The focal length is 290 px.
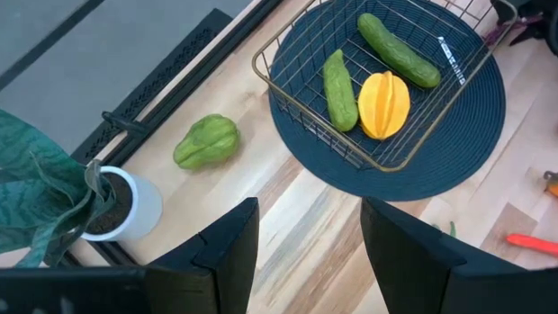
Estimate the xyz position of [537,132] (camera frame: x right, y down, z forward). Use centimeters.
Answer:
(40.2, -3.8, 44.3)

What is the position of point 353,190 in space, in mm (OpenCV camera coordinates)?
(111, 50, 432)

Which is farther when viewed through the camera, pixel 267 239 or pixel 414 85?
pixel 414 85

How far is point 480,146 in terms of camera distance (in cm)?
44.1

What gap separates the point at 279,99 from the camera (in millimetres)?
480

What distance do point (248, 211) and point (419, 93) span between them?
46.5cm

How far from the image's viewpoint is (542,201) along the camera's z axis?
16.25 inches

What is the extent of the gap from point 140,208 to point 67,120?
1.410 meters

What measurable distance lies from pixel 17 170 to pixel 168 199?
7.50 inches

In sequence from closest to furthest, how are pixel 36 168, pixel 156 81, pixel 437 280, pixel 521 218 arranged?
pixel 437 280 < pixel 36 168 < pixel 521 218 < pixel 156 81

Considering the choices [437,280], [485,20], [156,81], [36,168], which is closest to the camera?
[437,280]

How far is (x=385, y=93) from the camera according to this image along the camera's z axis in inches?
16.10

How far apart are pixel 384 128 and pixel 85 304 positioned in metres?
0.412

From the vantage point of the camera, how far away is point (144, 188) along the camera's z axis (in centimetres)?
40.2

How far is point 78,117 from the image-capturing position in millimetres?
1456

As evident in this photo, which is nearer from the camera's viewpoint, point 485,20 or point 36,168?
point 36,168

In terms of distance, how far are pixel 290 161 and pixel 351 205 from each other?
11.3 centimetres

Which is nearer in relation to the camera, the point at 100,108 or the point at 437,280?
the point at 437,280

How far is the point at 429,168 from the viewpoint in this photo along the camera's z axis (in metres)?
0.435

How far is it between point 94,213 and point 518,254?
1.758ft

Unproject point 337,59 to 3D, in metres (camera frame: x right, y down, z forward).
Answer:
(0.089, -0.149, 0.446)

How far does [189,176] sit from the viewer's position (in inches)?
17.86

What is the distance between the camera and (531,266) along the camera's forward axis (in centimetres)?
38.9
